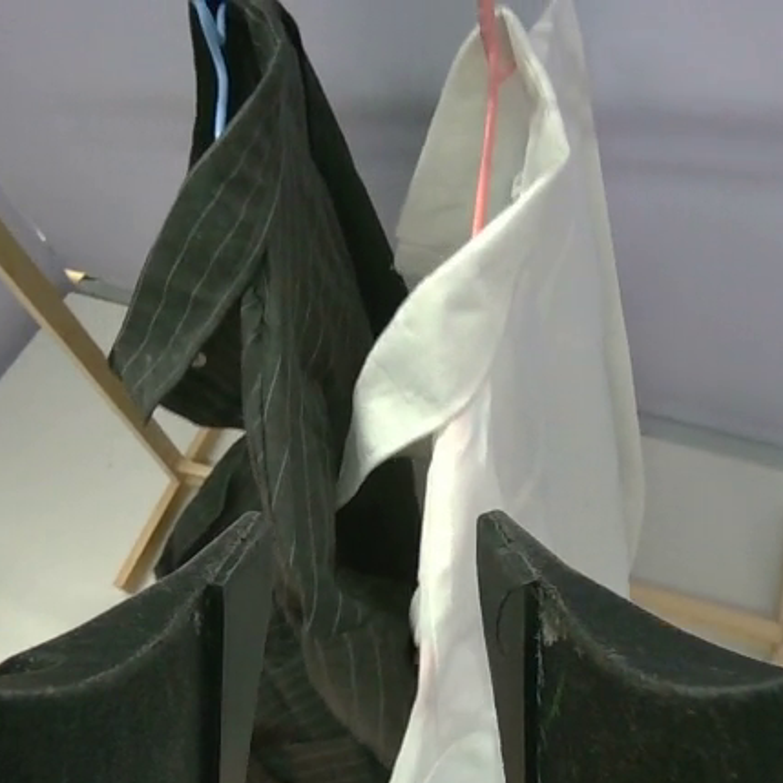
Estimate the camera's range to the dark cloth @ (267, 292). (Unit: cm)
Answer:
26.9
Operator question: is the white shirt @ (502, 360) to the gripper's left in this view? Write 1 for yes and 0 for no.
Answer:
0
Exercise: find the lateral displacement from the fingertips to the dark cloth @ (267, 292). (Unit: cm)
Answer:
left by 4.1
Along the direction of approach, how far does the white shirt @ (502, 360) lie ahead of the tips? (Unit: cm)
Answer:
10.5
